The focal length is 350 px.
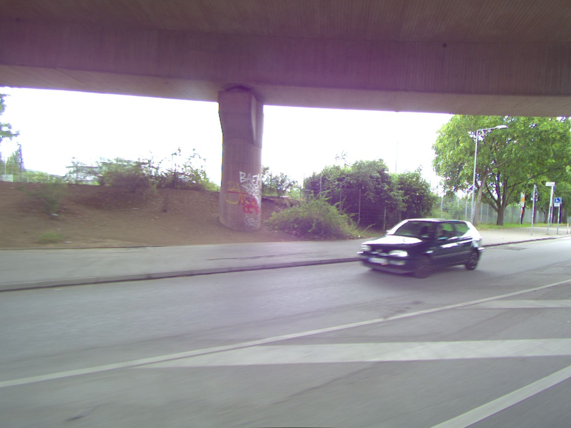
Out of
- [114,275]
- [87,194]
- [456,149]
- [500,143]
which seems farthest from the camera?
[500,143]

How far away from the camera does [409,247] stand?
8930 mm

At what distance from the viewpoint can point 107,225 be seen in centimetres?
1382

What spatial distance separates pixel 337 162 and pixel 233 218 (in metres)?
10.0

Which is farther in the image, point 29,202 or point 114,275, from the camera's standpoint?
point 29,202

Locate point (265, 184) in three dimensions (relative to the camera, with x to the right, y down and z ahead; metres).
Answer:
(-1.28, -1.79, 22.51)

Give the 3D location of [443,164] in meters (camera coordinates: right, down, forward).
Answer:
(16.27, -4.95, 35.78)

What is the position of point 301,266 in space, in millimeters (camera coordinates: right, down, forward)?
(437, 1406, 9700)

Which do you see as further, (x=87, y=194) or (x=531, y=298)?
(x=87, y=194)

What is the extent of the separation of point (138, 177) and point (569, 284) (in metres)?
17.4

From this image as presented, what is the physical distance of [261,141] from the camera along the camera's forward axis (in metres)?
17.1

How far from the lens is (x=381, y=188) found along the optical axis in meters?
22.6

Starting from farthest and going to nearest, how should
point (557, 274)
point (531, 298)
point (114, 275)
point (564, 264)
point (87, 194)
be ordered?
point (87, 194), point (564, 264), point (557, 274), point (114, 275), point (531, 298)

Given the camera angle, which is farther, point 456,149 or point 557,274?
point 456,149

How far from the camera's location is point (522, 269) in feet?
31.9

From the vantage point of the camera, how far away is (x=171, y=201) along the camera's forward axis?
17.9 meters

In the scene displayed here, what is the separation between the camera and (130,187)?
1809 cm

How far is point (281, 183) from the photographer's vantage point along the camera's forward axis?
2256 centimetres

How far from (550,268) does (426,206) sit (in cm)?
1524

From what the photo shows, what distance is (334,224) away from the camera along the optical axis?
16.8 metres

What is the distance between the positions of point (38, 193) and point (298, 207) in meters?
10.9

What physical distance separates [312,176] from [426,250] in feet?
48.8

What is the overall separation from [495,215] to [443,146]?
12.0 metres
